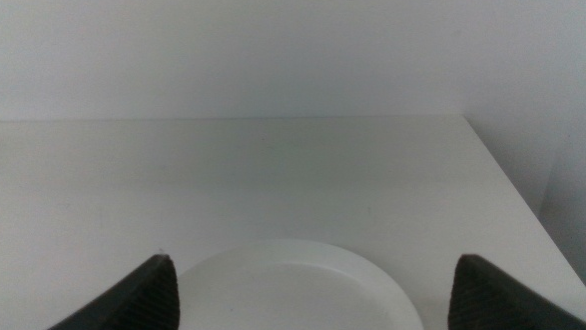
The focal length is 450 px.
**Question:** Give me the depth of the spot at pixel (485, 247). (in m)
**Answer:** 0.384 meters.

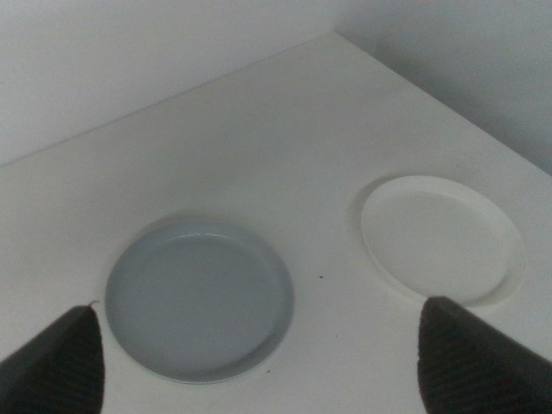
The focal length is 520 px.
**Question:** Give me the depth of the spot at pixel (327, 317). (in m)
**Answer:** 0.531 meters.

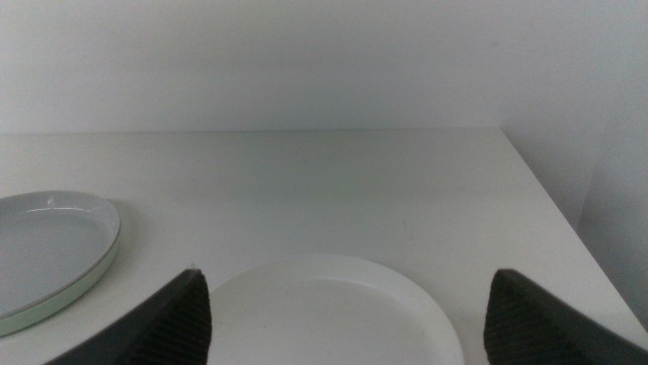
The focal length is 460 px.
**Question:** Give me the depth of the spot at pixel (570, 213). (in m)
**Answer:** 0.692 meters.

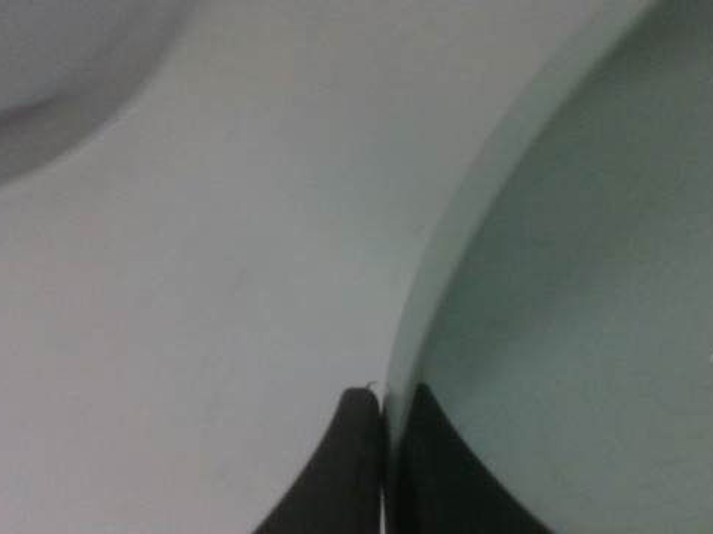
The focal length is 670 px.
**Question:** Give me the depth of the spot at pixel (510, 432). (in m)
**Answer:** 0.140 meters.

